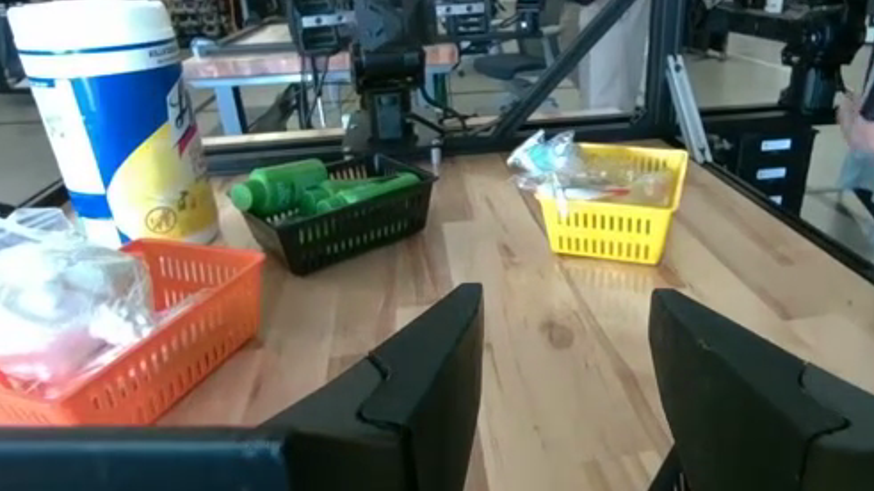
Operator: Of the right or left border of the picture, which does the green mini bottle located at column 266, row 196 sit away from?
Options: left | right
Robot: right
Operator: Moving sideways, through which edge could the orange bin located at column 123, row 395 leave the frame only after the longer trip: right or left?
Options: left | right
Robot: right
